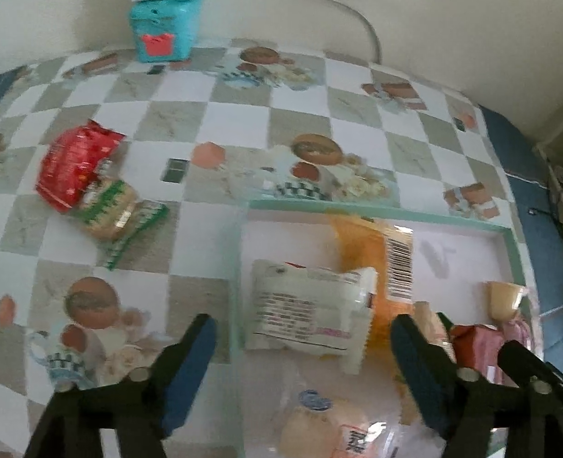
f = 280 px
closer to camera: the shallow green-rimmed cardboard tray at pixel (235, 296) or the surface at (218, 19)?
The shallow green-rimmed cardboard tray at pixel (235, 296).
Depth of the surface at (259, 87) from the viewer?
~29.0 cm.
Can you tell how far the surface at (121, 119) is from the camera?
~24.5 cm.
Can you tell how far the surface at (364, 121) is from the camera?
~29.5 cm.
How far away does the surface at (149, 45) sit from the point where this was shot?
~26.2 cm.
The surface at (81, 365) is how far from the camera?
~15.1 cm.
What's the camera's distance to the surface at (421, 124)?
~31.8 cm.
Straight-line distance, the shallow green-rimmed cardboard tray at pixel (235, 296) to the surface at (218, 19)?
~36.1 cm.
